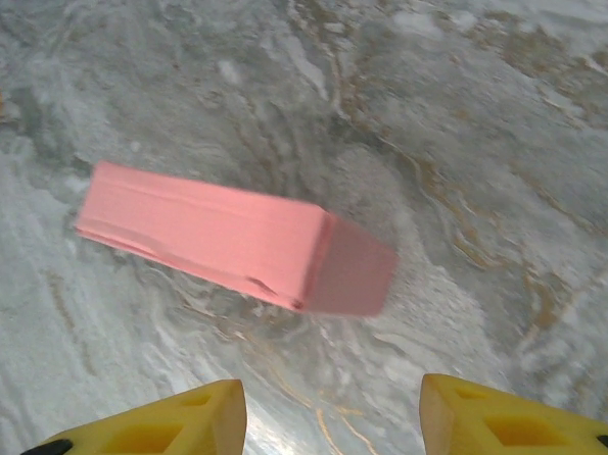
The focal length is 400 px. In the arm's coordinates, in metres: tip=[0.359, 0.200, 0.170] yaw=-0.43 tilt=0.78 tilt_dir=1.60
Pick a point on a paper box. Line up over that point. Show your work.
Paper box: pixel (225, 240)
Where the gripper would land: (439, 363)
Offset right in the image: about -0.070 m
Offset up in the image: about 0.057 m
Image right, in the arm's axes = (cos(yaw), sin(yaw)) = (cos(-0.43), sin(-0.43)) = (0.909, -0.417)
Image up, in the arm's axes = (-sin(yaw), cos(yaw)) = (0.417, 0.909)
Move = offset right * image right + offset up * image up = -0.070 * (0.909, -0.417) + 0.057 * (0.417, 0.909) = (-0.040, 0.081) m
Target = tip + move = (0.359, 0.200) + (-0.040, 0.081) = (0.319, 0.281) m
Distance to move = sqrt((-0.040)^2 + 0.081^2) = 0.090 m
Lined up already (within 0.02 m)? 0.090 >= 0.02, so no
